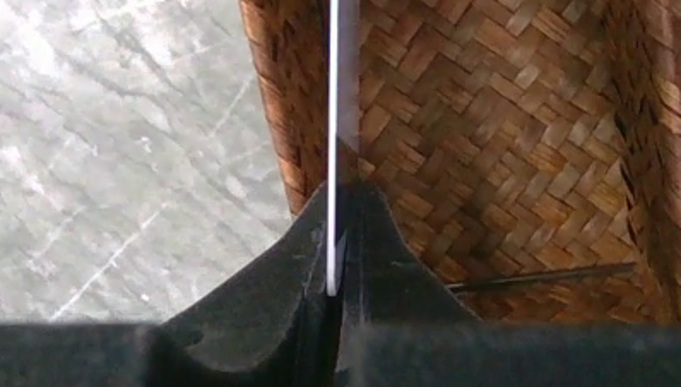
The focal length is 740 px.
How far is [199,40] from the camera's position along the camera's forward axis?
26.3cm

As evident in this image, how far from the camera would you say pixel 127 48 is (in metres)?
0.270

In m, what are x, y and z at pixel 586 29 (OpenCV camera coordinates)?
(0.080, -0.053, 0.235)

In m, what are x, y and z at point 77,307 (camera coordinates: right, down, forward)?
(-0.107, 0.046, 0.316)

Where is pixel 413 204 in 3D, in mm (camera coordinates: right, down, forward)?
(26, 4, 268)

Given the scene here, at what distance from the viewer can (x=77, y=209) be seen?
29.9 centimetres

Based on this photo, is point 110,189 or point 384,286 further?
point 110,189

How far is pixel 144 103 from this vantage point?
27.6 centimetres

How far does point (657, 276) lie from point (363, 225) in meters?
0.134

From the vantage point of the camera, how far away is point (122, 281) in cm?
30.8

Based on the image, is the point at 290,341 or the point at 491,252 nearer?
the point at 290,341

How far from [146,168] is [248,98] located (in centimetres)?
5.1

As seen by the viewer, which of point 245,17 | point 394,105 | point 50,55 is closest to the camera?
point 245,17

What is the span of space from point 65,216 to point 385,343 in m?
0.289

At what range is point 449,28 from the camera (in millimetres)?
243

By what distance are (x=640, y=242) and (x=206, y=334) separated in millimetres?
200

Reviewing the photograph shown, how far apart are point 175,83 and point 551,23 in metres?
0.135

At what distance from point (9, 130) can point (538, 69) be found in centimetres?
20.0

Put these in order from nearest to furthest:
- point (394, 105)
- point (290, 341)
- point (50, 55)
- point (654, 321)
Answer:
1. point (290, 341)
2. point (654, 321)
3. point (394, 105)
4. point (50, 55)

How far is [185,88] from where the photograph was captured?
0.890 ft

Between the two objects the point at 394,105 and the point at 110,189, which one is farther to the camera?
the point at 110,189

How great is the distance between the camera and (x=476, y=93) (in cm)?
24.9

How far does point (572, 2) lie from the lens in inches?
9.15
